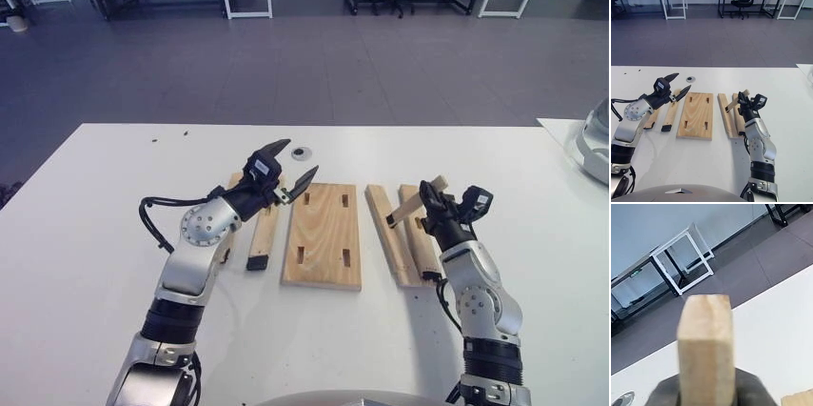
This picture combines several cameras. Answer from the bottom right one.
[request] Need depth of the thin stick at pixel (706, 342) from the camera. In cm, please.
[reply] 6.0
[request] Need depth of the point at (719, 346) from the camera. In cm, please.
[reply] 6.1
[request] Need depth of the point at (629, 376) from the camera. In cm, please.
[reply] 43.3
